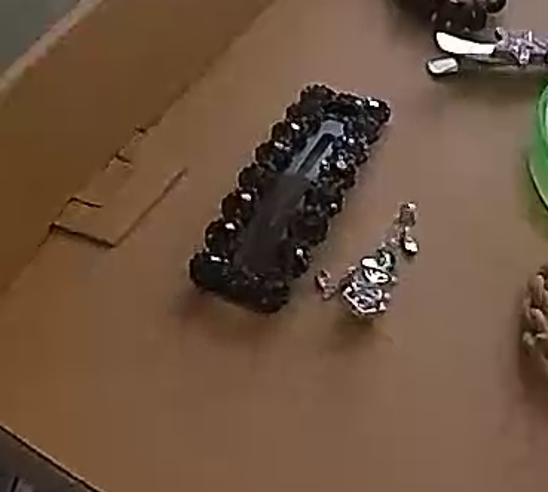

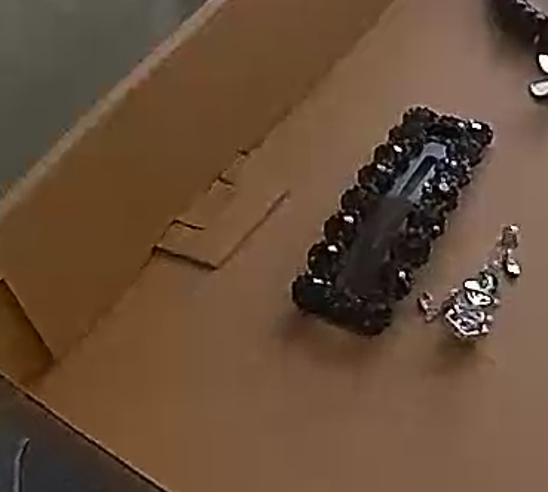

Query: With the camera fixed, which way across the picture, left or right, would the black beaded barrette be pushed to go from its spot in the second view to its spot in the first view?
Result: Left
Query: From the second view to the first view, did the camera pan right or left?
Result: Right
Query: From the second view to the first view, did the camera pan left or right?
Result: Right
